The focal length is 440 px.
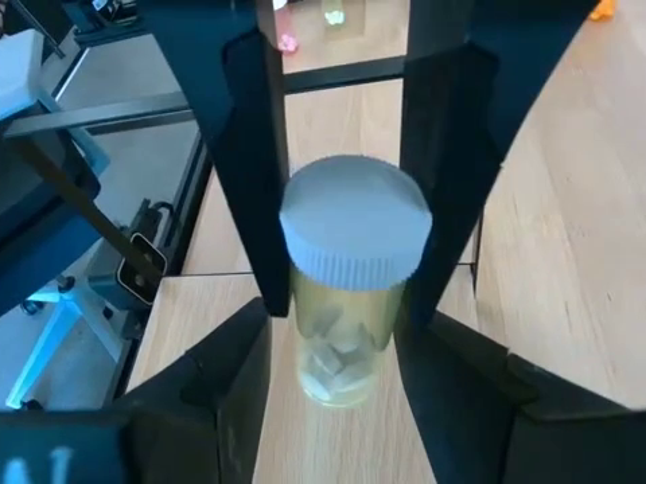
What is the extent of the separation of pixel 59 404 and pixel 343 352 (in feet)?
4.586

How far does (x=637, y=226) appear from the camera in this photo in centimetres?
28.6

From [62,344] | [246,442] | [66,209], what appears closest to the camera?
[246,442]

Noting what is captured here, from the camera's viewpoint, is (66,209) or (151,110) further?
(66,209)

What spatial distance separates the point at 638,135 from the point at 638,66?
80 millimetres

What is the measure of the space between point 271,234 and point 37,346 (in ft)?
4.658

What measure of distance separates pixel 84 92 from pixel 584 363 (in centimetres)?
254.4

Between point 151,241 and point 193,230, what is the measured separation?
50mm

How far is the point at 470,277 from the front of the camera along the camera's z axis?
245 millimetres

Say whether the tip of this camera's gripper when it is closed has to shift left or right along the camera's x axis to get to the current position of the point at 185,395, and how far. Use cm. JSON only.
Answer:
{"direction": "left", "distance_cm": 2.4}

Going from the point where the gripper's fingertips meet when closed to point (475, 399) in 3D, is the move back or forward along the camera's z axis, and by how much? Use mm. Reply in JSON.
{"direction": "back", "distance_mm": 35}

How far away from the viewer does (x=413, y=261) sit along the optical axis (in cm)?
7.6

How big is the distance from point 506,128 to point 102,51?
9.518 feet

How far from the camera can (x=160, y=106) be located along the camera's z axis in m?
0.164

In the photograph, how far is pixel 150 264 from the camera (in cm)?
28.4

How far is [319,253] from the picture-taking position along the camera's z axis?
7.2 cm

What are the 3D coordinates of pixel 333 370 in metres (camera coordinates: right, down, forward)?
(0.002, 0.030, 0.103)

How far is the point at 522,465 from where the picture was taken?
6.3 centimetres

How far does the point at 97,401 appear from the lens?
117.0cm

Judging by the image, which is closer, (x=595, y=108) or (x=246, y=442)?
(x=246, y=442)

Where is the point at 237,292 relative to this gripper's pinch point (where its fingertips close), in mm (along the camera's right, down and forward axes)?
(-59, 14, 161)

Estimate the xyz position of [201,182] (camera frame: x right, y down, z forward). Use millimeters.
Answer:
(-117, -58, 410)

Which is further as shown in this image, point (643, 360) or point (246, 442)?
point (643, 360)

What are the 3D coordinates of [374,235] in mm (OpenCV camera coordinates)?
(9, -1, 74)

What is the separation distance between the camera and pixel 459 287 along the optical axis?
242 millimetres

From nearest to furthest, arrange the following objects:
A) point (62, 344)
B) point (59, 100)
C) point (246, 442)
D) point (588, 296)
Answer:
point (246, 442) → point (588, 296) → point (62, 344) → point (59, 100)

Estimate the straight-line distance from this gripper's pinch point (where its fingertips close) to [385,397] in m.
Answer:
0.124
